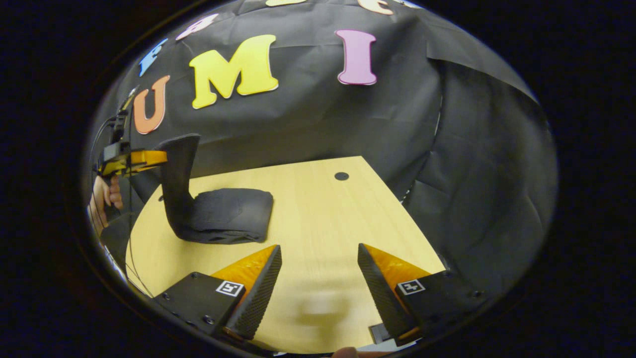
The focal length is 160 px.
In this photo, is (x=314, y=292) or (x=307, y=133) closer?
(x=314, y=292)

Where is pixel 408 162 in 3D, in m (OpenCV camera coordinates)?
(0.500, -0.126, 0.786)

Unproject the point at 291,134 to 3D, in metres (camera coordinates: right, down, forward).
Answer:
(-0.108, -0.219, 0.600)

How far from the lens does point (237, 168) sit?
65.5 cm

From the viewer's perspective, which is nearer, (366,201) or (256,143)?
(366,201)

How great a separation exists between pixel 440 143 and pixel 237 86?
3.306 ft

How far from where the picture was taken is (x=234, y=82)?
0.403 m

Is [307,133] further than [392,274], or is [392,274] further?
[307,133]

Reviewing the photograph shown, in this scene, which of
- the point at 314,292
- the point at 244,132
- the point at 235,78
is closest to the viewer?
the point at 314,292

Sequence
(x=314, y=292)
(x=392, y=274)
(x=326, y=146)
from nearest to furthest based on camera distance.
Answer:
(x=392, y=274) < (x=314, y=292) < (x=326, y=146)

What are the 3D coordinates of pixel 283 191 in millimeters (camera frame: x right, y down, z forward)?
(-121, 33, 538)

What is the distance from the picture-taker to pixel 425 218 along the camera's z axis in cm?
89.6

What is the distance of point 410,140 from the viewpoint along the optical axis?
69.6 cm

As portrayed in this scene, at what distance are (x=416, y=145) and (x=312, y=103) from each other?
0.583m

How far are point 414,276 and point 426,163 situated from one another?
0.941 metres

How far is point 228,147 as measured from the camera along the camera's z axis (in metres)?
0.572

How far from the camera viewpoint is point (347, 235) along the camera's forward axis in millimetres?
373

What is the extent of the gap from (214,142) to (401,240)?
750 mm

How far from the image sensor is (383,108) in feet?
1.909

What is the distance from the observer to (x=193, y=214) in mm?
372

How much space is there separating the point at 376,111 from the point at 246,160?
61.4 cm

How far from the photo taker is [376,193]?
0.496m

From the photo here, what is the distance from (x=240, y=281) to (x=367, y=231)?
13.95 inches
